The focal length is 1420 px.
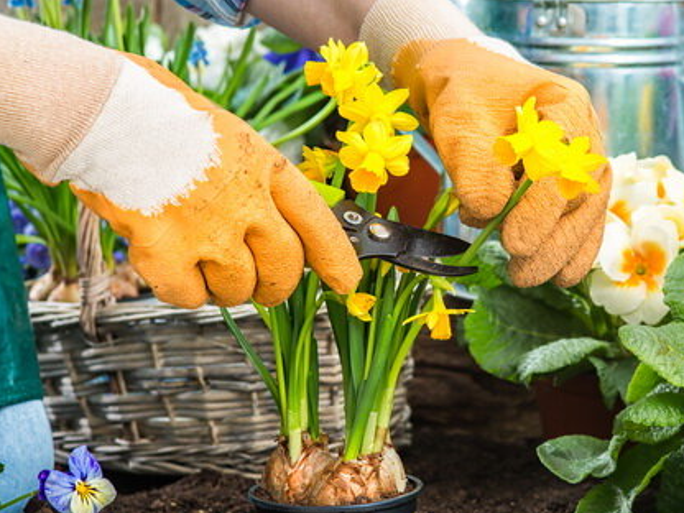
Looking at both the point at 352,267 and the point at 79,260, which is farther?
the point at 79,260

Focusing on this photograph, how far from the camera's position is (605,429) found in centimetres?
169

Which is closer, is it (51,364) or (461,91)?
(461,91)

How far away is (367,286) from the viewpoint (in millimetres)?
1344

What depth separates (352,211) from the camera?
1.27 metres

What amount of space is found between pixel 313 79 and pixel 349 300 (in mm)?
195

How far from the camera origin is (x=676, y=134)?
80.5 inches

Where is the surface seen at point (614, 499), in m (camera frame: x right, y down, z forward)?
(0.27, 0.24, 1.40)

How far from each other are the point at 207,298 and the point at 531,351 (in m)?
0.51

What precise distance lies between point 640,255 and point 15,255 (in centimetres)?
77

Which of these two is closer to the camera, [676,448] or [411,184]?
[676,448]

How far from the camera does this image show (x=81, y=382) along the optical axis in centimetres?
189

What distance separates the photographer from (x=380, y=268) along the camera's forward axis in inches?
51.8

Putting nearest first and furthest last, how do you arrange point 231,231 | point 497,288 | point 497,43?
point 231,231 → point 497,43 → point 497,288

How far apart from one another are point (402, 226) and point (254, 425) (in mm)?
673

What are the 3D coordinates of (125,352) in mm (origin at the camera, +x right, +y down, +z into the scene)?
(-275, 123, 1833)

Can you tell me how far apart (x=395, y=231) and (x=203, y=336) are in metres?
0.62

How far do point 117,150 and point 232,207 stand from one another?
0.11m

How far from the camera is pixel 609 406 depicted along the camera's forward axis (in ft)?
5.42

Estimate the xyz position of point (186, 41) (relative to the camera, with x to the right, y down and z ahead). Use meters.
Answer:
(-0.21, -0.29, 1.96)

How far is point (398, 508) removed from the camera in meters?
1.30

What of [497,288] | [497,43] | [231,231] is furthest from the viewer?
[497,288]

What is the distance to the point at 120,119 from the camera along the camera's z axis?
119 centimetres
